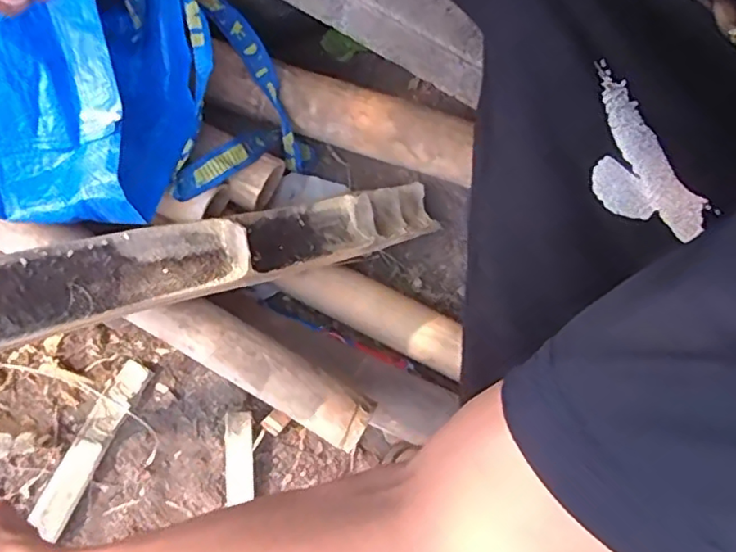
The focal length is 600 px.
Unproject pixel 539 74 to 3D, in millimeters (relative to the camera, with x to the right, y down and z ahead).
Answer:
(96, -113, 332)

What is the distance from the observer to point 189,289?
0.58 m

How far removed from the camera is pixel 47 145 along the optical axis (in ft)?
1.89

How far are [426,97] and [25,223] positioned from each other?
530mm

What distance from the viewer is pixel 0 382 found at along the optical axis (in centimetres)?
71.2

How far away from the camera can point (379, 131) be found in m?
0.72

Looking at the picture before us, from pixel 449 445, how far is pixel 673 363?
0.07m

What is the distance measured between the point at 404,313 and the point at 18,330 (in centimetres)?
40.2

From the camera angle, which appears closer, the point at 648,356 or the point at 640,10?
the point at 648,356

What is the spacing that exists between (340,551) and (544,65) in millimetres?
269

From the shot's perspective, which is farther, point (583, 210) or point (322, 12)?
point (322, 12)

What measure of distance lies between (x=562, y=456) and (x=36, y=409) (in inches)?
28.32

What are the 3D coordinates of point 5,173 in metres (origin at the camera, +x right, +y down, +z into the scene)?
(-0.369, -0.104, 0.582)

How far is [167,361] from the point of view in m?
0.74

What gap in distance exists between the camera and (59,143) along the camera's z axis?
57.7cm

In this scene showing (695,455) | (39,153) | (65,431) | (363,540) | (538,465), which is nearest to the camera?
(695,455)

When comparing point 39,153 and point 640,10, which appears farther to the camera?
point 39,153

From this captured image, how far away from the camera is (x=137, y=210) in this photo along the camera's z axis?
1.915ft

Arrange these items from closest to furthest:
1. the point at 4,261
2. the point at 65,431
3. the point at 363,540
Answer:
the point at 363,540 → the point at 4,261 → the point at 65,431

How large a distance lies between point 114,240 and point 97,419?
25.7 cm

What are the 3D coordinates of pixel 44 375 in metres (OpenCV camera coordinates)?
(-0.396, 0.121, 0.717)

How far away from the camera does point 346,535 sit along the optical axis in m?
0.21

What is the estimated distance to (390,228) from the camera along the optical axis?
739mm
